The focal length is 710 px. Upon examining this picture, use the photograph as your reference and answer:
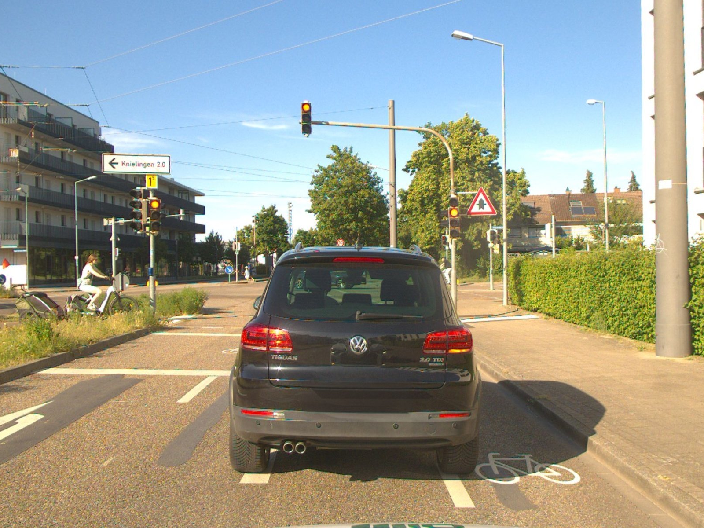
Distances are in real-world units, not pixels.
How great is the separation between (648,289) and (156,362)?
331 inches

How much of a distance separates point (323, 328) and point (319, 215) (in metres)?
63.8

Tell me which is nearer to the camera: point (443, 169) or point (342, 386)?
point (342, 386)

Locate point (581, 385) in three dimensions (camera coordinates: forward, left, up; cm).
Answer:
(853, -277, -140)

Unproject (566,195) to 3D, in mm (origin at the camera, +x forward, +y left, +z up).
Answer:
(76125, -23214, 7084)

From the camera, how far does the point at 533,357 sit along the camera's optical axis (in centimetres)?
1115

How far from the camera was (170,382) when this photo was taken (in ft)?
30.9

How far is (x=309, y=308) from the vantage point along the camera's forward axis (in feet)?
15.4

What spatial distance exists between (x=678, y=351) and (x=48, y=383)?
29.3ft

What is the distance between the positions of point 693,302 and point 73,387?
8.86 meters

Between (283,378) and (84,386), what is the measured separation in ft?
16.4

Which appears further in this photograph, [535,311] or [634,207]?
[634,207]

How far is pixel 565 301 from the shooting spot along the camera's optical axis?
56.3ft

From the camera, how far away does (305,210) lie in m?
70.0

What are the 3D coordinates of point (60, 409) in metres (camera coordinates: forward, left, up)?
(7.64, 3.10, -1.47)

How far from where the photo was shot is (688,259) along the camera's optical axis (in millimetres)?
10634

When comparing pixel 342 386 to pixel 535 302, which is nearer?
pixel 342 386

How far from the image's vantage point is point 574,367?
32.4ft

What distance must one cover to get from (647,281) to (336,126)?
10097 mm

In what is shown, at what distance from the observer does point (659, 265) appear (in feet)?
36.3

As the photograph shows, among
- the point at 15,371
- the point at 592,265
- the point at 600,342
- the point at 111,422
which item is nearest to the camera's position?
the point at 111,422

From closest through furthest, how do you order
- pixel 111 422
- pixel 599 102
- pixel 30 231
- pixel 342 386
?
pixel 342 386 < pixel 111 422 < pixel 599 102 < pixel 30 231

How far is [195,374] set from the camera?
1014 cm
